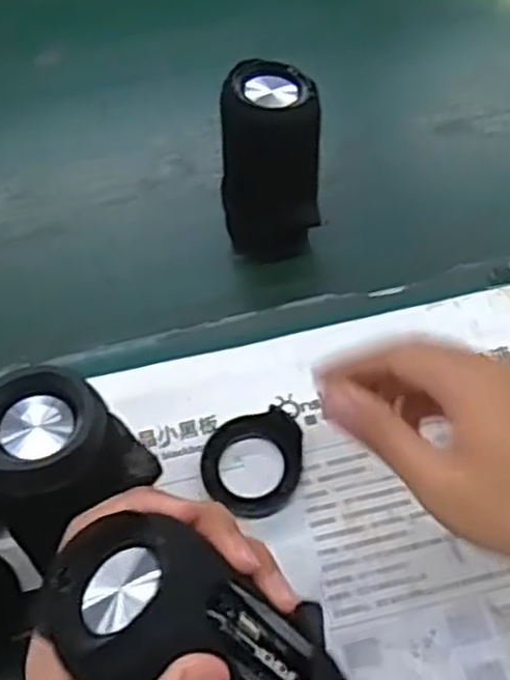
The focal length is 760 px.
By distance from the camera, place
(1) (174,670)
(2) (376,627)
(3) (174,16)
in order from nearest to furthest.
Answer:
(1) (174,670) → (2) (376,627) → (3) (174,16)

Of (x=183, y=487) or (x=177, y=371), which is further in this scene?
(x=177, y=371)

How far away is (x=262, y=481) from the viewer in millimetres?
479

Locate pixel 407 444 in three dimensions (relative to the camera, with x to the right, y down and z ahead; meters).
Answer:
(0.072, 0.048, 0.366)

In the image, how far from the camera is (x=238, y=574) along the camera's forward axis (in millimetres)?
319

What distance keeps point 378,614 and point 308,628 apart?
0.353 ft

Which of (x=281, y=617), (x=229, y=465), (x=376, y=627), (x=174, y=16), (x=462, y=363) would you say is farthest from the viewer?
(x=174, y=16)

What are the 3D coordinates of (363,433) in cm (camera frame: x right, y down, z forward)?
(5.3, 4.5, 38.2)

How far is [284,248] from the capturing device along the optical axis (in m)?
0.583

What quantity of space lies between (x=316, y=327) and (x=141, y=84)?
1.884ft

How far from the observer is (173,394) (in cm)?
52.2

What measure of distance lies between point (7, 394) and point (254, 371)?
0.204 meters

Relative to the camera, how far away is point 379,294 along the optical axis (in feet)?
1.759

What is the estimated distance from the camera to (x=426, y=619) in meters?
0.438

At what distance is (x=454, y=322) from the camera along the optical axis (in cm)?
52.6

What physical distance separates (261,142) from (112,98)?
555mm

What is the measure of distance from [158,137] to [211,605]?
0.801 metres

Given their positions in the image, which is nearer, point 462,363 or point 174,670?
point 174,670

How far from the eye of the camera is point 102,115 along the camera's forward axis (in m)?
0.963

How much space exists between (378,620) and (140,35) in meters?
0.771

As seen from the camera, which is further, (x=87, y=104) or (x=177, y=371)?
(x=87, y=104)

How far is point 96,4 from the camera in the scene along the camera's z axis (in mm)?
908

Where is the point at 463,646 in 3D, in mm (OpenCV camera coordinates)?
(113, 164, 432)
